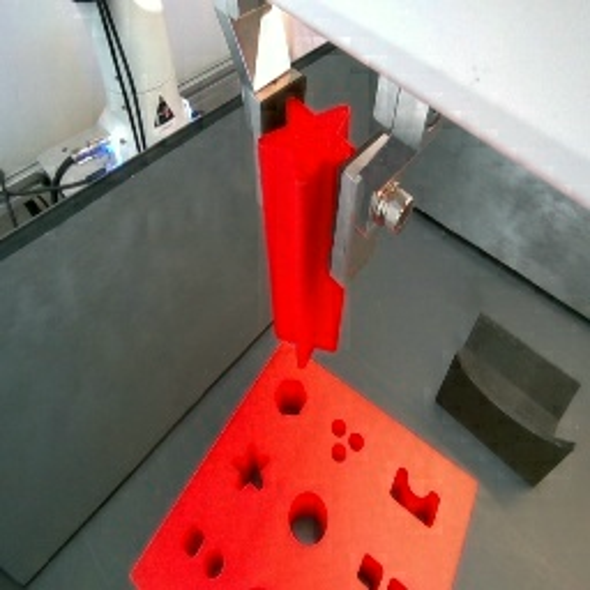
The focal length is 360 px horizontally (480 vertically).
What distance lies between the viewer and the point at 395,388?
0.45 meters

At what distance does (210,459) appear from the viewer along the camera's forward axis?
35.8cm

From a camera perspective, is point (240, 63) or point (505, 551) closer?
point (240, 63)

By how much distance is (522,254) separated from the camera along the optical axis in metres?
0.54

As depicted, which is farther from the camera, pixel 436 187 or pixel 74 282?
pixel 436 187

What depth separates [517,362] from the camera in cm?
44.4

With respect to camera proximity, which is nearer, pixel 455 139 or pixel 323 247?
pixel 323 247

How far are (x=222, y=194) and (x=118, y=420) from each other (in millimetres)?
235

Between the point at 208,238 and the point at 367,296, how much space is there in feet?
0.77

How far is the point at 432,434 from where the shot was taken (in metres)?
0.42

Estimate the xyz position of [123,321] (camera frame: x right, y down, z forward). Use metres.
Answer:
(-0.182, 0.020, 0.397)

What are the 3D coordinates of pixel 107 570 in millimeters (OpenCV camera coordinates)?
(-179, 203, 353)

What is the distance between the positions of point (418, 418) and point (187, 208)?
33.8 centimetres

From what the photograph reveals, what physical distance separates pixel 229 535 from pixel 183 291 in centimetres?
21.3

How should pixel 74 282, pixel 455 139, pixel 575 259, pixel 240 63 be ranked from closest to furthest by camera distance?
pixel 240 63 < pixel 74 282 < pixel 575 259 < pixel 455 139

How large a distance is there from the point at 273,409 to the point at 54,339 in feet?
0.75

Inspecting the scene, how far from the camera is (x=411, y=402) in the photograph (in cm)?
44.3

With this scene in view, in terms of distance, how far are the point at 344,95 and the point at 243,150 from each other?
202 mm

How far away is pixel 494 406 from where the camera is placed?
38.1 cm

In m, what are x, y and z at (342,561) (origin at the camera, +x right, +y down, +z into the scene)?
(0.047, 0.172, 0.312)

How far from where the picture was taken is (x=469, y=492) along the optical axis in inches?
13.38

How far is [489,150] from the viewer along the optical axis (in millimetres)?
565

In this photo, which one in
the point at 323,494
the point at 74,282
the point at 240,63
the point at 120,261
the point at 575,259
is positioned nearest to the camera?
the point at 240,63
